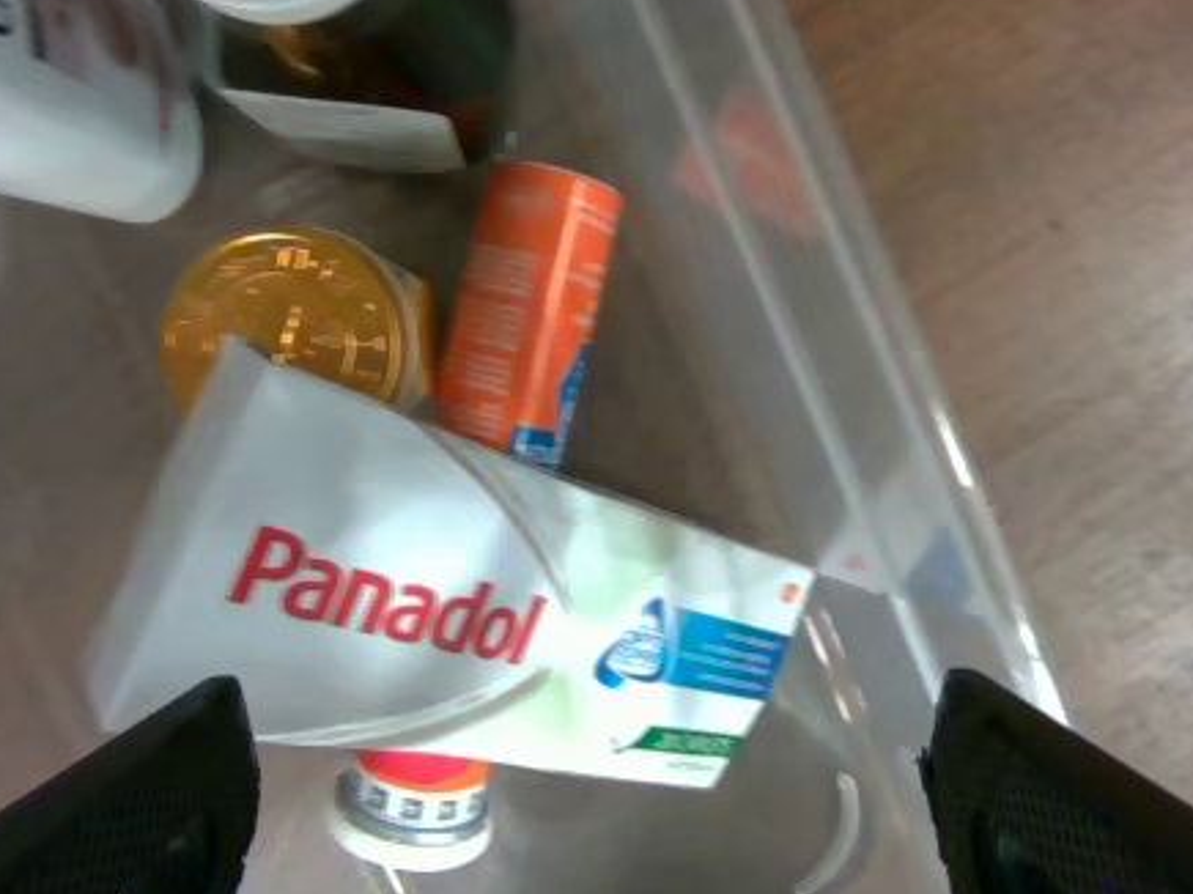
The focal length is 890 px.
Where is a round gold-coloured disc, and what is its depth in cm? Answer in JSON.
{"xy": [289, 292], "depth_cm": 14.3}
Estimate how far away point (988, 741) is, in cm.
8.2
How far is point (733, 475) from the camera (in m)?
0.206
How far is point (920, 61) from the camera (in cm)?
20.2
